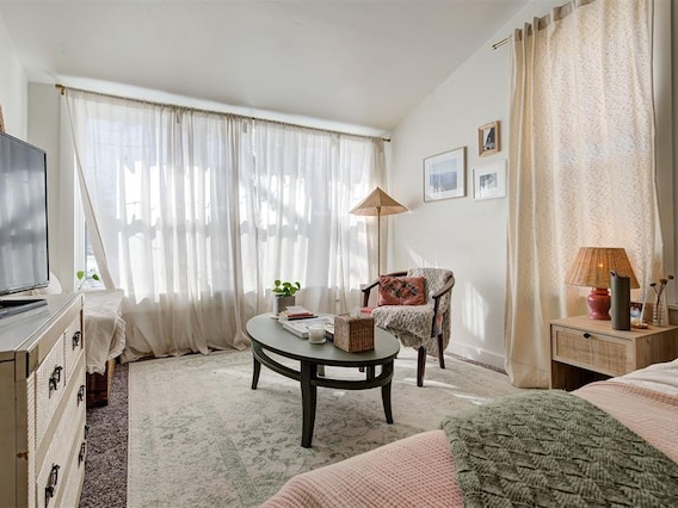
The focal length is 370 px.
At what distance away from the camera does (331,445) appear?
1.92 m

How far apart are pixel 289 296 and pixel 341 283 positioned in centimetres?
142

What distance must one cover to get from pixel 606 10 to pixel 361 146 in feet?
8.65

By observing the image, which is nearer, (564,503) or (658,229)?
(564,503)

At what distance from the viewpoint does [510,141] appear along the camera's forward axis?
9.65ft

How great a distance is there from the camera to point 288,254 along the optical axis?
4107mm

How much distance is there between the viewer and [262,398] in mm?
2490

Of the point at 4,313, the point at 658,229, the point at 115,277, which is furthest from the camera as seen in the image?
the point at 115,277

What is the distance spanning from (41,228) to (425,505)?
171 centimetres

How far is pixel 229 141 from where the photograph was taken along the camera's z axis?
12.3 feet

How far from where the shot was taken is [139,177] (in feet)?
11.2

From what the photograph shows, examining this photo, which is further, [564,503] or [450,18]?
[450,18]

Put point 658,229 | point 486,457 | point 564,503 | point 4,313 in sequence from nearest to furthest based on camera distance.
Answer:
point 564,503, point 486,457, point 4,313, point 658,229

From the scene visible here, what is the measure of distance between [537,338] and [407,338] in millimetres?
945

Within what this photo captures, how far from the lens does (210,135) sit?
3684mm

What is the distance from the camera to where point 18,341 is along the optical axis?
808 mm

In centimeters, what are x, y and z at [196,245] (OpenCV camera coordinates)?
(-141, -9, 359)

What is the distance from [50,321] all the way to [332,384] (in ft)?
4.19

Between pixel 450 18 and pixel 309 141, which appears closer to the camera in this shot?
pixel 450 18

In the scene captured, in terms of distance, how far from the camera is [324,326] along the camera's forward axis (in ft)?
7.70

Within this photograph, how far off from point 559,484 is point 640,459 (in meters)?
0.18

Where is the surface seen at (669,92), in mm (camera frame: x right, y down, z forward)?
(1885, -924, 2134)

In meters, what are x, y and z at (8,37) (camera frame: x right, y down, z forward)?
(-2.34, -1.54, 2.55)
